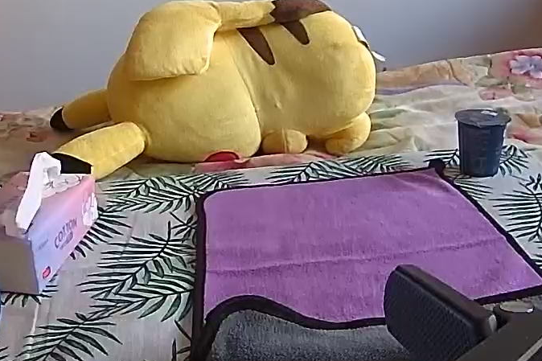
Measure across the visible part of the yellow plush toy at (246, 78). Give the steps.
Actual size ≈ 45.4 cm
Edges: (85, 94), (374, 66)
Size in the image = √((374 - 85)² + (94 - 66)²) = 290 px
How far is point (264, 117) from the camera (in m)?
0.822
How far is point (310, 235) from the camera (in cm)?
53.8
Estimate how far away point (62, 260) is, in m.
0.522
